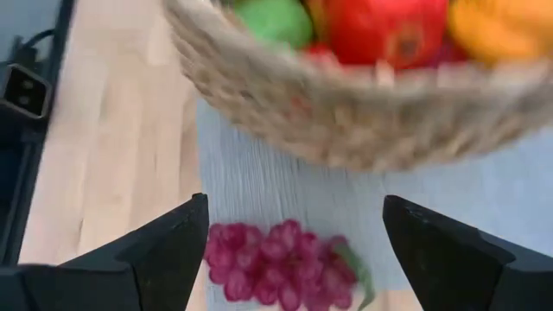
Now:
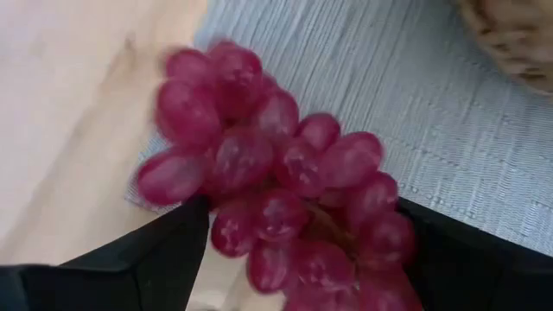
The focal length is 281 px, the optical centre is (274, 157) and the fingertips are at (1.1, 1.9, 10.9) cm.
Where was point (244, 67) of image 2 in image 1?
[230, 232]
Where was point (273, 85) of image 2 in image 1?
[244, 226]
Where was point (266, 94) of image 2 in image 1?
[244, 231]
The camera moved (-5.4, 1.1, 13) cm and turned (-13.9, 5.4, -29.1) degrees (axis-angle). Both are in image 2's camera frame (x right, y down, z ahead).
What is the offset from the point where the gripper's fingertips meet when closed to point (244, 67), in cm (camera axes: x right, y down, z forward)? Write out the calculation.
Match in image 1: (230, 232)
Lens distortion: small
Corrected for the turn = (230, 232) rotated by (13.9, -5.4, 29.1) degrees = (190, 129)
Shift in y = 129 − 67 = 62 px
Pixels from centre = 129 − 157 = -28 px
Depth = (focal length × move down − pixels from centre × move ahead) ÷ shift = (281 × 1.1 − (-28) × 13) ÷ 62 = (309.1 − (-364)) ÷ 62 = 673.1 ÷ 62 = 10.9 cm
Right of the camera = (x − centre x) × depth ÷ focal length = (244 − 274) × 10.9 ÷ 281 = -1.2 cm
Down from the camera = (y − centre y) × depth ÷ focal length = (67 − 157) × 10.9 ÷ 281 = -3.5 cm
From the fingertips = (right, down, depth) − fingertips = (-1.2, -3.5, 10.9) − (1.1, 1.9, 10.9) = (-2.3, -5.4, 0.0) cm
Would the fingertips close on that exact spot? no
